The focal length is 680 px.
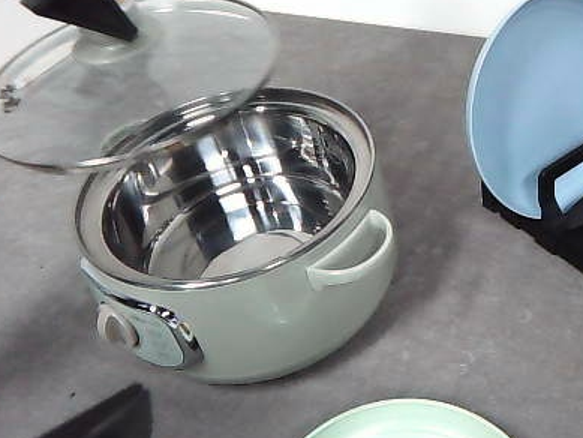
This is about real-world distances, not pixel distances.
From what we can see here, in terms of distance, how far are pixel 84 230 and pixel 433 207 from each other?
0.32m

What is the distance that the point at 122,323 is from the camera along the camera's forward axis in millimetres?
507

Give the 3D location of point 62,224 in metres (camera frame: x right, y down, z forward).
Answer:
(-0.246, 0.006, 0.776)

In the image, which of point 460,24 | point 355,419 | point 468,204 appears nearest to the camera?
point 355,419

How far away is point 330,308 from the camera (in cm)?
49.8

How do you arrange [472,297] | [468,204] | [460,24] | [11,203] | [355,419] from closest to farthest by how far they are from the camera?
[355,419] < [472,297] < [468,204] < [11,203] < [460,24]

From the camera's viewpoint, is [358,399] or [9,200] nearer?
[358,399]

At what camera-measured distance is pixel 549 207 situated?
57.4 centimetres

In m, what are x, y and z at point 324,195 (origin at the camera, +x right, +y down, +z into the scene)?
(0.030, -0.021, 0.613)

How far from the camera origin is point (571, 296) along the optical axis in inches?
21.59

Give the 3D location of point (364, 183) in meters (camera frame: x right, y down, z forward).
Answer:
(0.054, -0.026, 0.502)

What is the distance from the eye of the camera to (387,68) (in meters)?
0.87

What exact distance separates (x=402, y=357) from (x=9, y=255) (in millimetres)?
443

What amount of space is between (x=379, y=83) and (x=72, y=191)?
38.5cm

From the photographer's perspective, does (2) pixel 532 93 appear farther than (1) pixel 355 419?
Yes

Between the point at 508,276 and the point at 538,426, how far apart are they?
146 millimetres

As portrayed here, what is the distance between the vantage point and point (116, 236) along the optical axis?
554 mm

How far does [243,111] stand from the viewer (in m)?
0.61

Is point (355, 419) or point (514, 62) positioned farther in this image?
point (514, 62)

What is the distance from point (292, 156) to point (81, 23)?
7.75 inches

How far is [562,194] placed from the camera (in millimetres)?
595

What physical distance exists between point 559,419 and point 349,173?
0.25 metres

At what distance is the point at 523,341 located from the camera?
528mm
